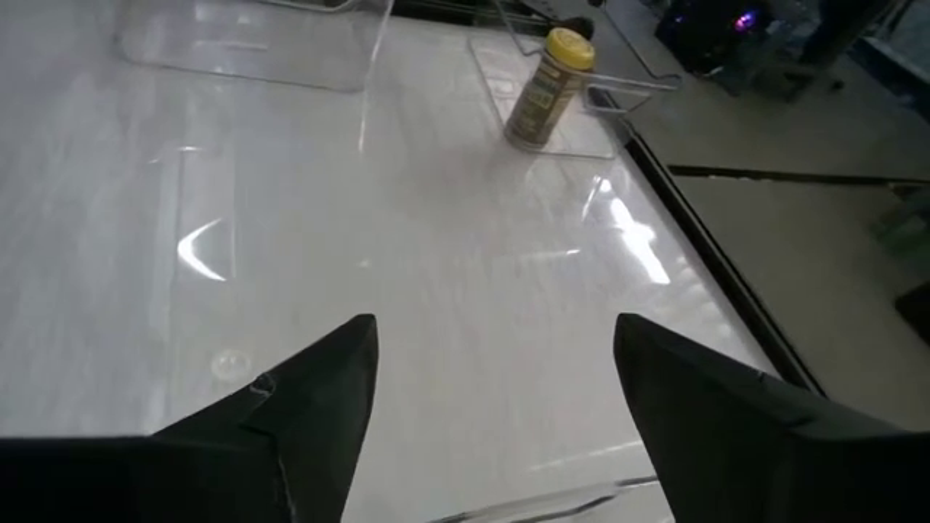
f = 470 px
To bring the fingertips to the yellow-lidded spice jar, the gripper must move 0.077 meters right, 0.055 meters up and 0.385 meters forward.
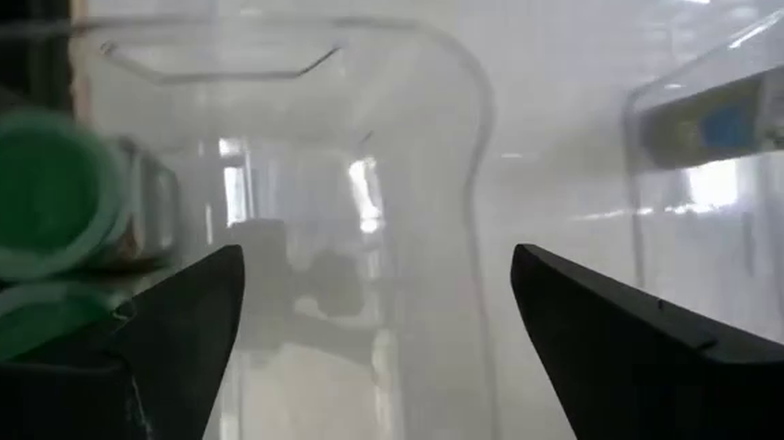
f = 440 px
To bring the fingertips to the green lid at pixel (27, 179), the gripper must move 0.092 meters left, 0.020 meters up and 0.010 meters forward.
